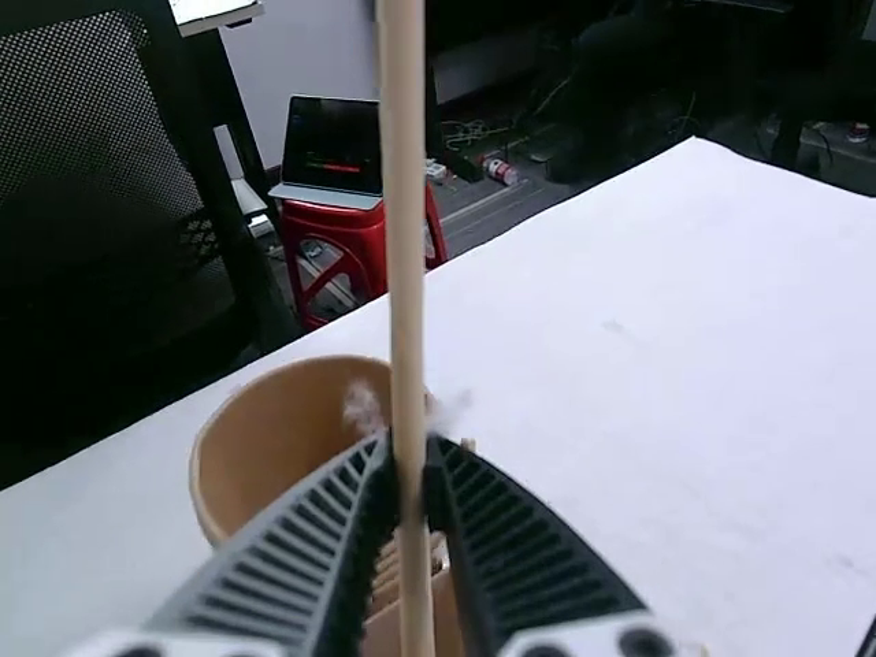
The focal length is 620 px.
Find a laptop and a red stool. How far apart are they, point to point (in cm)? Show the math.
Laptop: pixel (330, 167), depth ≈ 128.2 cm
Red stool: pixel (353, 232), depth ≈ 125.4 cm
Offset across the image ≈ 14.7 cm
Depth offset = 128.2 - 125.4 = 2.8 cm
Straight-line distance = √(offset across the image² + depth offset²) = √(14.7² + 2.8²) = 15.0 cm
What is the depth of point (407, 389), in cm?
12.4
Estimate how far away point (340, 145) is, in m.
1.269
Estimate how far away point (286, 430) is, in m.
0.214
